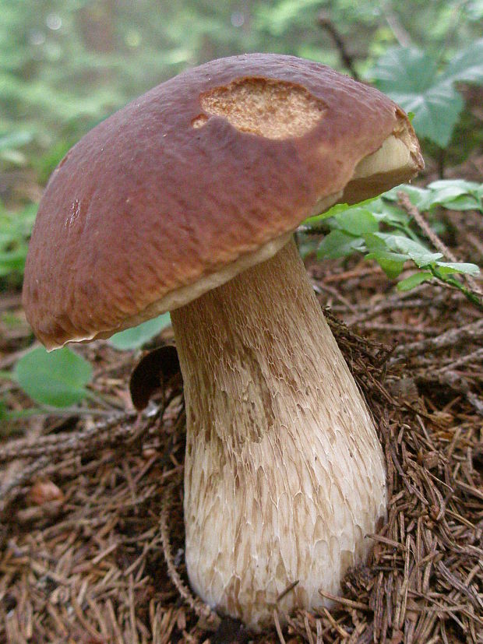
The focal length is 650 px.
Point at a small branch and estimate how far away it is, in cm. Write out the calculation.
Location: (170, 561)
Endpoints: (164, 490), (214, 628)
Size in pixels = √((214 − 164)² + (628 − 490)²) = 147 px
Physical size ≈ 4.4 cm
Distance from the camera = focal length × physical size / size in pixels = 650 × 4.4 / 147 = 19.5 cm
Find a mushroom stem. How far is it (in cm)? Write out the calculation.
Location: (271, 445)
Endpoints: (259, 265), (283, 610)
Size in pixels = √((283 − 259)² + (610 − 265)²) = 346 px
Physical size ≈ 9.6 cm
Distance from the camera = focal length × physical size / size in pixels = 650 × 9.6 / 346 = 18.0 cm
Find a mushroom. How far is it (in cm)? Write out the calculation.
Location: (234, 307)
Endpoints: (195, 69), (284, 610)
Size in pixels = √((284 − 195)² + (610 − 69)²) = 548 px
Physical size ≈ 14.1 cm
Distance from the camera = focal length × physical size / size in pixels = 650 × 14.1 / 548 = 16.7 cm
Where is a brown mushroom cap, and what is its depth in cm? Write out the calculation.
Location: (201, 188)
Endpoints: (23, 290), (375, 91)
Size in pixels = √((375 − 23)² + (290 − 91)²) = 404 px
Physical size ≈ 9.3 cm
Distance from the camera = focal length × physical size / size in pixels = 650 × 9.3 / 404 = 15.0 cm
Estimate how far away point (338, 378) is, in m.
0.188
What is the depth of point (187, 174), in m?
0.145
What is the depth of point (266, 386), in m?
0.180
